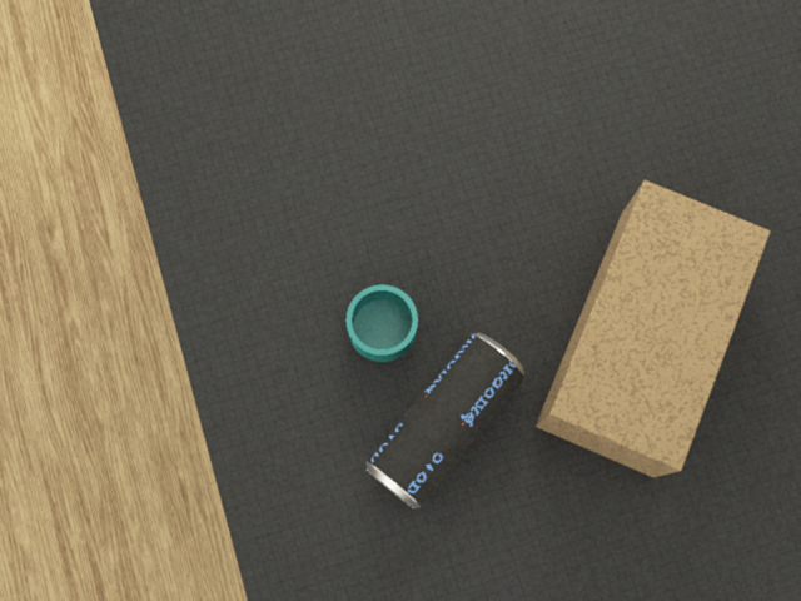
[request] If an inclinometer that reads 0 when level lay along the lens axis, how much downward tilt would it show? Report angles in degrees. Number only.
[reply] 77
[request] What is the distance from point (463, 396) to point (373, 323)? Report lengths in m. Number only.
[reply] 0.107
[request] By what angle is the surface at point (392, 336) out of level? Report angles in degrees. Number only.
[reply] 0
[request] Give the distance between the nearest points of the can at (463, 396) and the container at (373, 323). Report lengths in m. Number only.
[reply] 0.032
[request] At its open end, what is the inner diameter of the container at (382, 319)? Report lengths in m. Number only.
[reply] 0.046
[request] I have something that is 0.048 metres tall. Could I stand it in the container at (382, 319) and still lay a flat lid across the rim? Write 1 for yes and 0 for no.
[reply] 0
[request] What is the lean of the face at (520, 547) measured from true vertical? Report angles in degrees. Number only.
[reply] 90
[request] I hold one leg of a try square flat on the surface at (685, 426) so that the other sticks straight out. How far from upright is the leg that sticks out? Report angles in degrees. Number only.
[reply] 0
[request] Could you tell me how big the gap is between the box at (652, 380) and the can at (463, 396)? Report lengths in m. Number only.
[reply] 0.023
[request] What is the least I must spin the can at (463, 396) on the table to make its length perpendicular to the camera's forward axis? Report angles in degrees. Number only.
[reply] 51
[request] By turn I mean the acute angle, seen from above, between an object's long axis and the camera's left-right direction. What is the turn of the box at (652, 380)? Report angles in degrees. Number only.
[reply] 67
